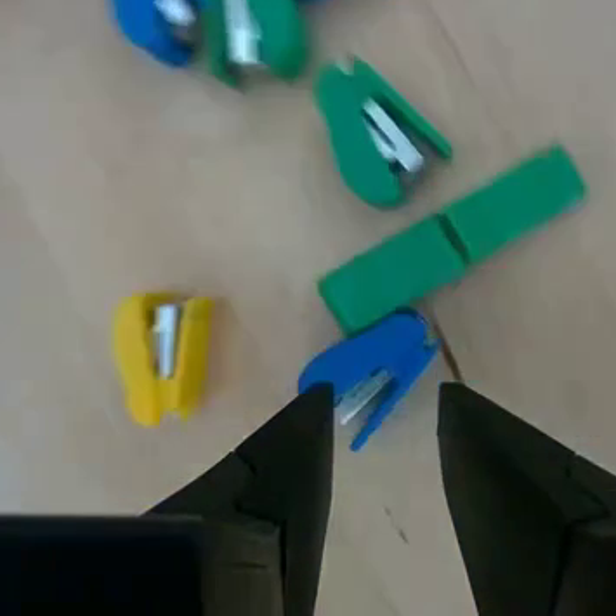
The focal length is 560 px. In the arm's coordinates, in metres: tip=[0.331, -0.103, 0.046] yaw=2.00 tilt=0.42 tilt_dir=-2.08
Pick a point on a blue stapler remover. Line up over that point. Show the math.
Blue stapler remover: pixel (370, 373)
Going straight down, the gripper lands at: (412, 377)
Offset right in the image ≈ -0.012 m
Offset up in the image ≈ 0.001 m
Image right, in the arm's axes = (cos(yaw), sin(yaw)) = (cos(2.00), sin(2.00)) = (-0.416, 0.909)
Image up, in the arm's axes = (-sin(yaw), cos(yaw)) = (-0.909, -0.416)
Move = offset right × image right + offset up × image up = -0.012 × (-0.416, 0.909) + 0.001 × (-0.909, -0.416) = (0.004, -0.011) m
New position = tip + move = (0.331, -0.103) + (0.004, -0.011) = (0.335, -0.114) m
Length of the move = √(0.004² + (-0.011)²) = 0.012 m
Lined up already (within 0.02 m)? 0.012 < 0.02, so yes
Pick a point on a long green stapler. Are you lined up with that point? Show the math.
Long green stapler: pixel (450, 240)
Going straight down, the gripper lands at: (412, 377)
Offset right in the image ≈ 0.010 m
Offset up in the image ≈ 0.037 m
Image right, in the arm's axes = (cos(yaw), sin(yaw)) = (cos(2.00), sin(2.00)) = (-0.416, 0.909)
Image up, in the arm's axes = (-sin(yaw), cos(yaw)) = (-0.909, -0.416)
Move = offset right × image right + offset up × image up = 0.010 × (-0.416, 0.909) + 0.037 × (-0.909, -0.416) = (-0.038, -0.006) m
New position = tip + move = (0.331, -0.103) + (-0.038, -0.006) = (0.293, -0.109) m
Length of the move = √((-0.038)² + (-0.006)²) = 0.038 m
Lined up (within 0.02 m)? 0.038 ≥ 0.02, so no
